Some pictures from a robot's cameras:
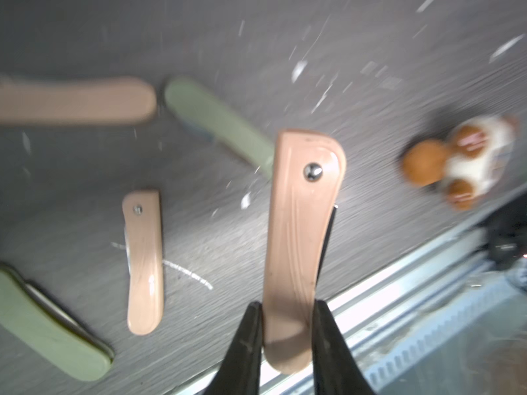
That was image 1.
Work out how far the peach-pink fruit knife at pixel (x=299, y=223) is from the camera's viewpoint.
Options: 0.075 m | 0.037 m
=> 0.075 m
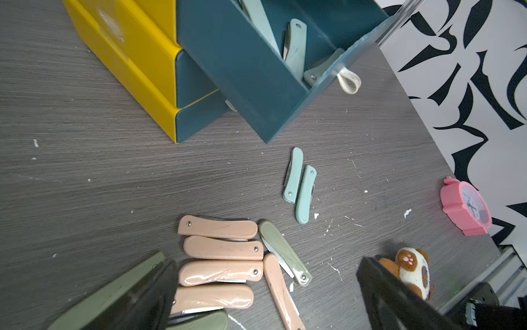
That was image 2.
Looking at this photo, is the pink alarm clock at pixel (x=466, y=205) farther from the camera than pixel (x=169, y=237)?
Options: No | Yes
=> Yes
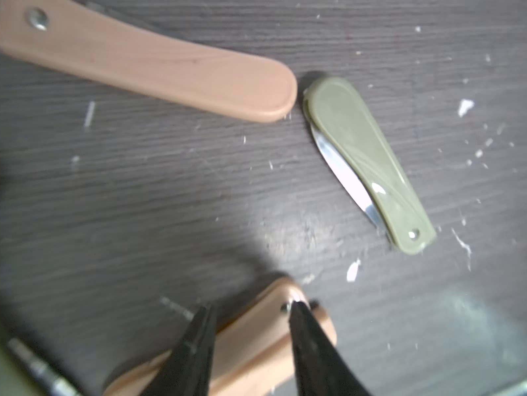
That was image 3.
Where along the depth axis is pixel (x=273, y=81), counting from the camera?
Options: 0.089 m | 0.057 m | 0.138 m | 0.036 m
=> 0.089 m
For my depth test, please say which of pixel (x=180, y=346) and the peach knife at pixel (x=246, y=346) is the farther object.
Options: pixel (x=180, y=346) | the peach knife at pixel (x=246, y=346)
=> the peach knife at pixel (x=246, y=346)
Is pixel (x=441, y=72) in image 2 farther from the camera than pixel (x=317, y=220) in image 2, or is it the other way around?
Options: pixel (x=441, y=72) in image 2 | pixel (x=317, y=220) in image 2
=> pixel (x=441, y=72) in image 2
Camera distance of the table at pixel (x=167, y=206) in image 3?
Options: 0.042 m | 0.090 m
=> 0.090 m
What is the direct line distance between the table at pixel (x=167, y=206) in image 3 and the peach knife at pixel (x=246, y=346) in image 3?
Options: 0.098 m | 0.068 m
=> 0.068 m
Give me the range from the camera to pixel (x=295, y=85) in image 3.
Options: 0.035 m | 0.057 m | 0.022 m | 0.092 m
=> 0.092 m
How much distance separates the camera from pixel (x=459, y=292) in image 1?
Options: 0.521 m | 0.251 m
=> 0.251 m
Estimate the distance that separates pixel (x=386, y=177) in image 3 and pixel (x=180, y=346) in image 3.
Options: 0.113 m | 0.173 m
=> 0.113 m
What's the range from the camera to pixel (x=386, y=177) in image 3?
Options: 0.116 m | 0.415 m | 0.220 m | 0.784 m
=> 0.116 m
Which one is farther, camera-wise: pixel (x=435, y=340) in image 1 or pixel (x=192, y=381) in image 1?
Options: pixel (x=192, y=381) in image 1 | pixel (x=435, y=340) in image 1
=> pixel (x=435, y=340) in image 1
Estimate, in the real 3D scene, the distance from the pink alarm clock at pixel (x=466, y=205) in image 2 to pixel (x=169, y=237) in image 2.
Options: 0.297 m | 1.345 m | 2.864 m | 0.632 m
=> 0.632 m
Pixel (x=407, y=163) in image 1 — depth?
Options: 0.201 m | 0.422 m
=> 0.201 m
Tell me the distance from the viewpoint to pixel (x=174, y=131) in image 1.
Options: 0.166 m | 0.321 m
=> 0.166 m
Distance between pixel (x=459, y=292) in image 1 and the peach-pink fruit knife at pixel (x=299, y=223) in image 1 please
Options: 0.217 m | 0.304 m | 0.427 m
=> 0.304 m
